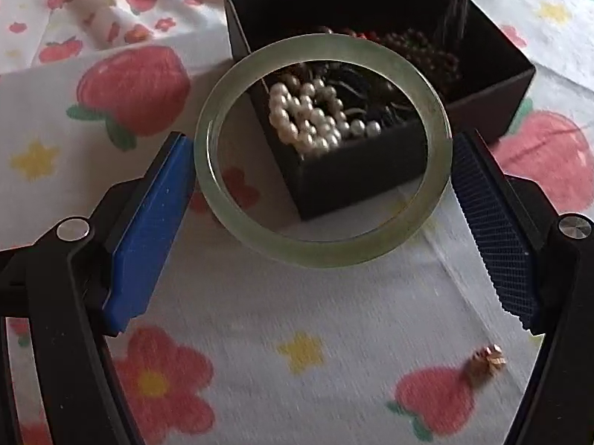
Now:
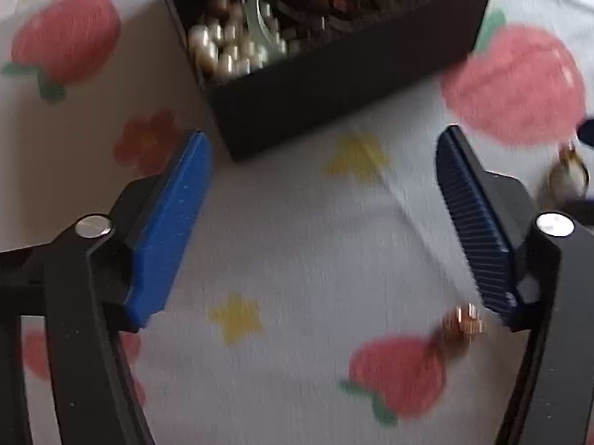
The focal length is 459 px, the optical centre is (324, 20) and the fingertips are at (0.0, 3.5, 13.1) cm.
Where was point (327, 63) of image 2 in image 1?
[389, 143]
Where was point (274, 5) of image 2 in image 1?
[337, 85]
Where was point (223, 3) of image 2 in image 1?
[294, 81]
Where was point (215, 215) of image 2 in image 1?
[285, 265]
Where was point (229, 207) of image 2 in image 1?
[297, 259]
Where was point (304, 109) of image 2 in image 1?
[368, 180]
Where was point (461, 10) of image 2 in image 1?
[503, 102]
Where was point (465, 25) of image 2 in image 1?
[504, 115]
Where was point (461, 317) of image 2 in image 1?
[488, 352]
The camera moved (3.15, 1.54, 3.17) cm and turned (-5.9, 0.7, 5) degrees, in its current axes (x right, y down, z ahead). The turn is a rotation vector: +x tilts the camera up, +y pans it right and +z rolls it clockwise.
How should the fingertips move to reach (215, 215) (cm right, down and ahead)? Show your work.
In image 1: (285, 265)
Lens distortion: too large to triangulate
Estimated depth ≈ 16.7 cm
Right of the camera ≈ -4.3 cm
Down from the camera ≈ 7.8 cm
Offset = (right, down, depth) − fingertips = (-4.3, 7.8, 16.7) − (0.0, 3.5, 13.1) = (-4.3, 4.3, 3.6) cm
Between the fingers? no
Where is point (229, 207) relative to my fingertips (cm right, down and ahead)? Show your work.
In image 1: (297, 259)
Lens distortion: too large to triangulate
Estimated depth ≈ 17.0 cm
Right of the camera ≈ -3.8 cm
Down from the camera ≈ 7.5 cm
Offset = (right, down, depth) − fingertips = (-3.8, 7.5, 17.0) − (0.0, 3.5, 13.1) = (-3.8, 4.0, 3.9) cm
Between the fingers? no
